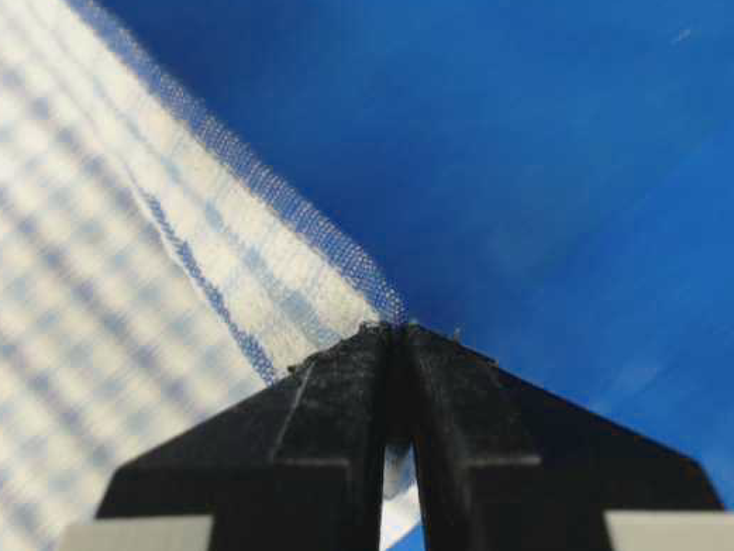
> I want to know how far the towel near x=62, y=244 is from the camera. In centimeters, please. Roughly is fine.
That's 24 cm.
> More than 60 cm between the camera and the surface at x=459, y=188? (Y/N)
N
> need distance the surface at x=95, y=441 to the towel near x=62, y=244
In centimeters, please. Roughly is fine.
That's roughly 5 cm.
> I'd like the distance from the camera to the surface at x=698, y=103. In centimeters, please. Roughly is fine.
The surface at x=698, y=103 sits about 26 cm away.
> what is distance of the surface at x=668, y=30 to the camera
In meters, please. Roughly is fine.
About 0.26 m.
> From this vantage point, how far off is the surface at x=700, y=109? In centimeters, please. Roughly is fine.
26 cm, roughly.
